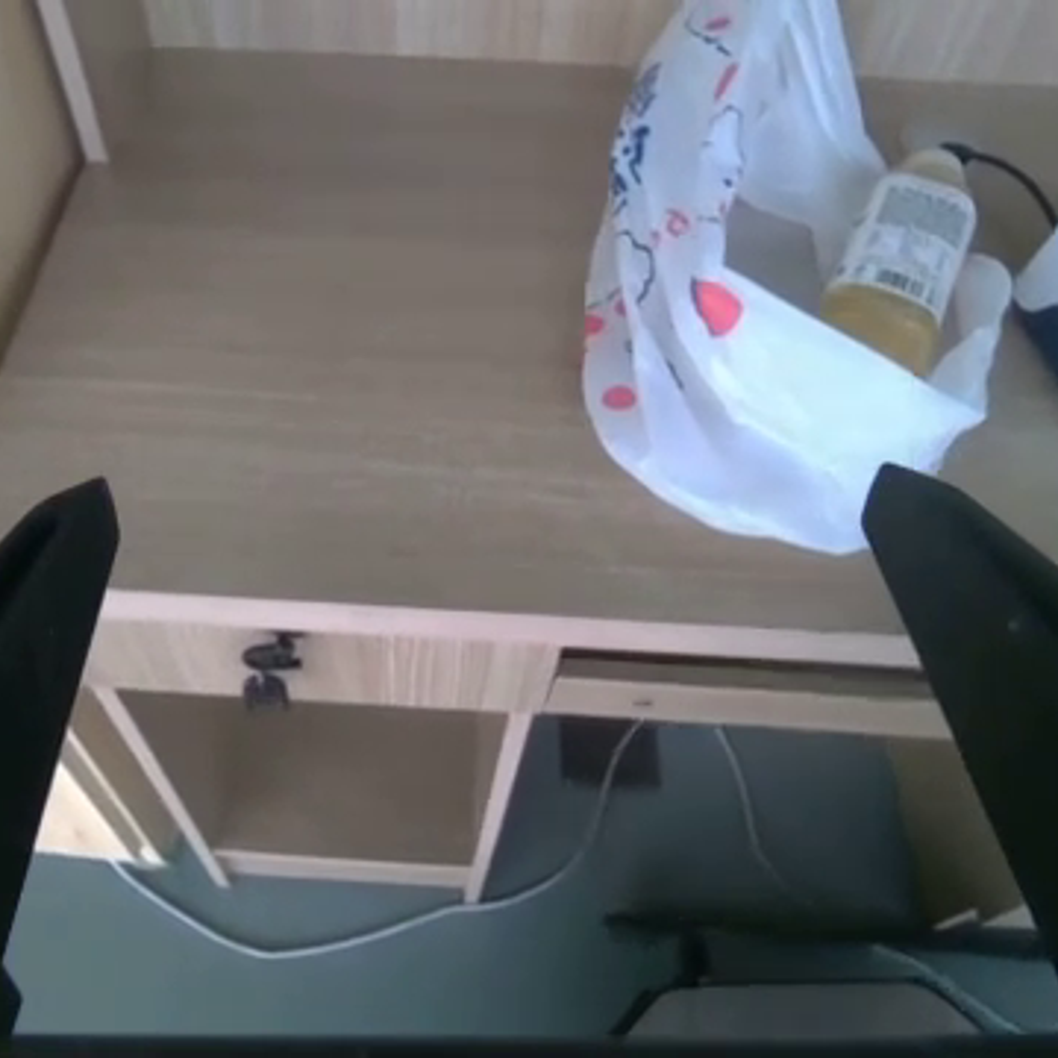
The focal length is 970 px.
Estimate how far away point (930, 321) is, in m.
0.502
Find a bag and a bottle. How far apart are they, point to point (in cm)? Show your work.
Bag: pixel (753, 412), depth ≈ 44.8 cm
Bottle: pixel (889, 289), depth ≈ 50.8 cm
Offset in the image plane ≈ 11.9 cm
Depth offset = 50.8 - 44.8 = 6.0 cm
Total distance = √(offset in the image plane² + depth offset²) = √(11.9² + 6.0²) = 13.3 cm
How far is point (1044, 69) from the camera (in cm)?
71.2
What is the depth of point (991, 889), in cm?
97.7
